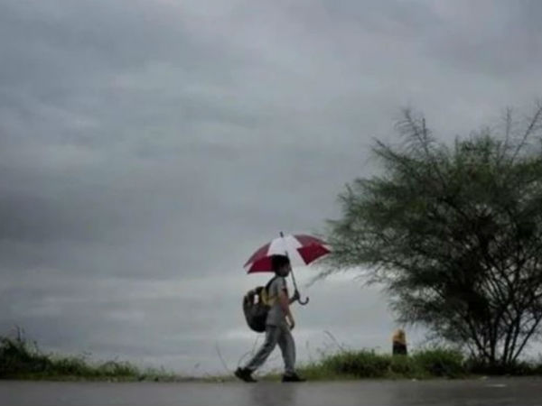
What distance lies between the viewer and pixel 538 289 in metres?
19.1

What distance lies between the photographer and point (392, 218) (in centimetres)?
1963

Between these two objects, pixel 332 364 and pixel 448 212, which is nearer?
pixel 332 364

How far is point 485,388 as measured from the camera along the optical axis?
12.1m

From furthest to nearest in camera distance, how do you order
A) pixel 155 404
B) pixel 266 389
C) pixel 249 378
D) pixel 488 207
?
pixel 488 207
pixel 249 378
pixel 266 389
pixel 155 404

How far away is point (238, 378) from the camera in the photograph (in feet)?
51.3

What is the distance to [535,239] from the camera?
749 inches

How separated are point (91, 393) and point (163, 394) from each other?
884mm

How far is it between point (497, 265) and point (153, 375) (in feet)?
24.4

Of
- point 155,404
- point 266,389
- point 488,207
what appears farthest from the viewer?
point 488,207

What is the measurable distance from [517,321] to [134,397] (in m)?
10.3

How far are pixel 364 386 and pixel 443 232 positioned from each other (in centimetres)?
706

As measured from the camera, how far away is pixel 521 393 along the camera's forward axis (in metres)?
10.8

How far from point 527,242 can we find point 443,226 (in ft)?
5.69

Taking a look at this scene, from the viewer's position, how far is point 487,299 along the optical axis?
19094 millimetres

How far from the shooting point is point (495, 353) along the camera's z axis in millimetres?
19104

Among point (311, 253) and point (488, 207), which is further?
point (488, 207)

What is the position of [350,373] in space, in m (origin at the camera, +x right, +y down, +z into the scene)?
(1.35, 2.92, 16.04)

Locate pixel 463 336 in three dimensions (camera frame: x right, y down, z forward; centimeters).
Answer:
(398, 275, 1934)

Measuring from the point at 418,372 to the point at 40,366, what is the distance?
659 centimetres

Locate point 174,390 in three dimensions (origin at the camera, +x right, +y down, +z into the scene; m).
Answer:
(-1.28, 2.51, 12.67)

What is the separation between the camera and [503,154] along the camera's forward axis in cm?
2007

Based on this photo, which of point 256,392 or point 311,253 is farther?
point 311,253
